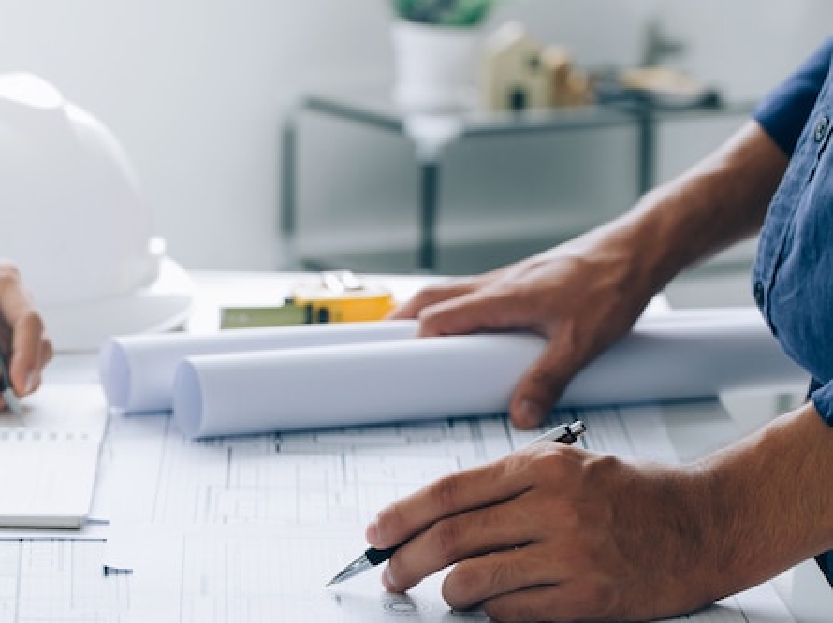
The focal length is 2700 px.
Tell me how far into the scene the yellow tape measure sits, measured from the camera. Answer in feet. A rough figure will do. 6 feet
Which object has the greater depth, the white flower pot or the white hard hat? The white flower pot
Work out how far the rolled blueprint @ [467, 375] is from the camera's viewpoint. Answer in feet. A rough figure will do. 6 feet
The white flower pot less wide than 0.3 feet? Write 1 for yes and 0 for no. 0
